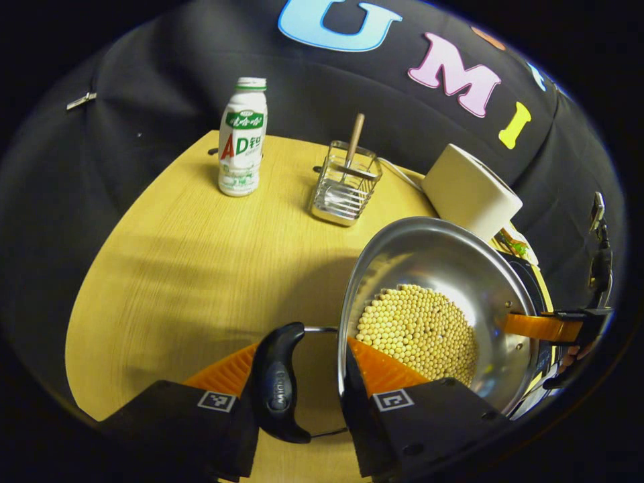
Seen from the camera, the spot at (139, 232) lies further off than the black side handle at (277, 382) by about 0.119 m.
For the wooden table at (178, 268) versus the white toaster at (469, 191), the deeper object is the white toaster.
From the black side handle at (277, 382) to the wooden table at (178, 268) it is 0.179 m.
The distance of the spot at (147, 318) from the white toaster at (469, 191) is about 0.552 m.
